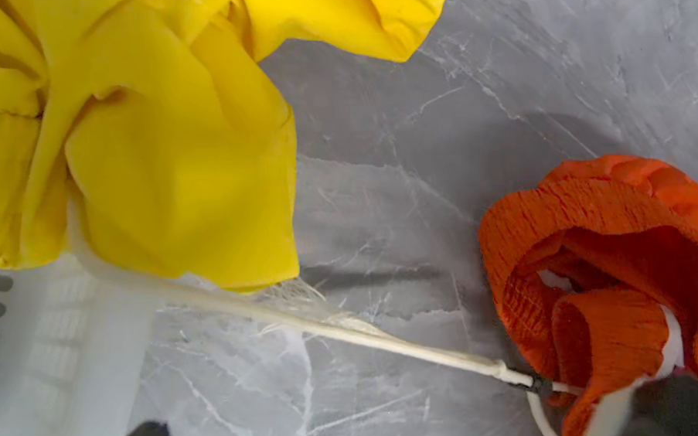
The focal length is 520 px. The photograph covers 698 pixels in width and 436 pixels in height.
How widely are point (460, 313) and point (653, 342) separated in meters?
0.102

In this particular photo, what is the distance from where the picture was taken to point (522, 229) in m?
0.285

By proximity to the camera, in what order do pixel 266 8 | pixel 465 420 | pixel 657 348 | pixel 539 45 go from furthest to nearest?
pixel 539 45
pixel 465 420
pixel 657 348
pixel 266 8

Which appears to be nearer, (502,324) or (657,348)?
(657,348)

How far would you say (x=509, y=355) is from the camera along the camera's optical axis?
0.314 meters

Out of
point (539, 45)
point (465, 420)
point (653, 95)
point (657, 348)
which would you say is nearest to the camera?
point (657, 348)

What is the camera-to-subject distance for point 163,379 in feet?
0.807

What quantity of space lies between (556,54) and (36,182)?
0.345m

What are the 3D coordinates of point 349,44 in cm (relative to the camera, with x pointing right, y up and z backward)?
(0.0, 6.3, -19.6)

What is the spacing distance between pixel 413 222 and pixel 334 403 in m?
0.100

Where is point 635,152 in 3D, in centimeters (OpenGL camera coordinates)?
(22.9, 4.9, -39.0)

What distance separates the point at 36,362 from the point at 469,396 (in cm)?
20.9

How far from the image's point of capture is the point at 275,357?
265 mm

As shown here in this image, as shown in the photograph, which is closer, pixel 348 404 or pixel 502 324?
pixel 348 404

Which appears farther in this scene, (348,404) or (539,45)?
(539,45)

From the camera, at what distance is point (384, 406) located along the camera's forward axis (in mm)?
281

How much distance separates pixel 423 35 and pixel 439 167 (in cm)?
12.9

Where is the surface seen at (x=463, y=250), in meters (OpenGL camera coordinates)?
(0.070, -0.018, -0.314)

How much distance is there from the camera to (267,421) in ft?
0.850

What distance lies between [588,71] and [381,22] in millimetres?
264

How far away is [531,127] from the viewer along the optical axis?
35.4 cm

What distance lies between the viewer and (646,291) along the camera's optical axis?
0.266 m

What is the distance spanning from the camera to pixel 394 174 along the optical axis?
30.6 centimetres
